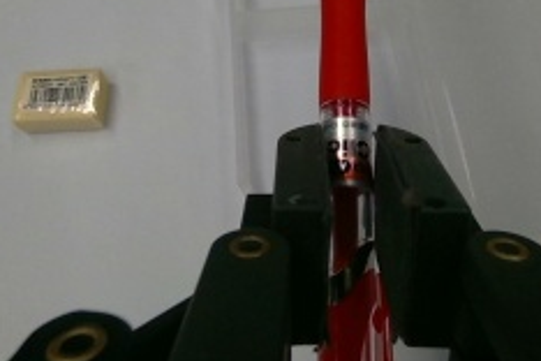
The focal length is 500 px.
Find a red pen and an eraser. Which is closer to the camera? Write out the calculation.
Red pen: at (357, 350), depth ≈ 8.1 cm
Eraser: at (61, 96), depth ≈ 19.6 cm
Depths: 8.1 < 19.6
Answer: red pen
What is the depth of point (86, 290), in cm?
17.8
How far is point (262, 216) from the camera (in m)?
0.08
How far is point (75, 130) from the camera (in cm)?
20.3
